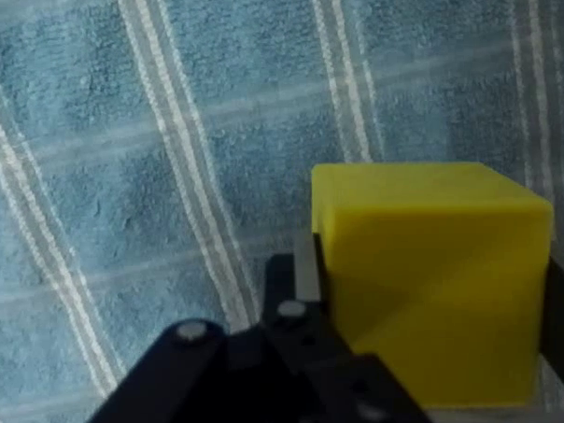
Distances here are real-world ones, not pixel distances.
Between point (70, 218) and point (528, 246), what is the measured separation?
0.512 feet

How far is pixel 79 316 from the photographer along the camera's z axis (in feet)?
0.812

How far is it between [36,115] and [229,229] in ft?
0.245

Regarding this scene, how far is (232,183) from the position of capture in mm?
220

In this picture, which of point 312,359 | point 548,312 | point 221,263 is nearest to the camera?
point 312,359

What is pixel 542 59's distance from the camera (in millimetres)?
197

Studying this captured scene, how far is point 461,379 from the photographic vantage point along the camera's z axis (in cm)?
15.2

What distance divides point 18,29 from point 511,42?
0.501 ft

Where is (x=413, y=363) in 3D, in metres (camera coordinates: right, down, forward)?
(0.031, 0.036, 0.150)

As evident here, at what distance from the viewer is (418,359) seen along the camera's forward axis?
5.91 inches

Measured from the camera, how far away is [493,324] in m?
0.147

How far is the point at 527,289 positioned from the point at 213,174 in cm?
11.2

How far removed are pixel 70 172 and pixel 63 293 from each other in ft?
0.166

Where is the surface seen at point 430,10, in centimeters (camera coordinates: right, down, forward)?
(4.5, -6.1, 19.1)

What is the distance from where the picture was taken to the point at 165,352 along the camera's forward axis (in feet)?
0.373

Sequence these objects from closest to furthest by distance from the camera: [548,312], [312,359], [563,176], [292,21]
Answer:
[312,359]
[548,312]
[292,21]
[563,176]

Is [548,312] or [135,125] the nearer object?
[548,312]

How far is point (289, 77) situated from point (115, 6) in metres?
0.057

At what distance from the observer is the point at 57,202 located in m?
0.226

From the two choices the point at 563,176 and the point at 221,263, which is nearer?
the point at 563,176

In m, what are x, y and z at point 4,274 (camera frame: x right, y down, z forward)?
(-0.103, 0.023, 0.240)

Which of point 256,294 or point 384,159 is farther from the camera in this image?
point 256,294

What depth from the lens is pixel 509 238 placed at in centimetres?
14.1
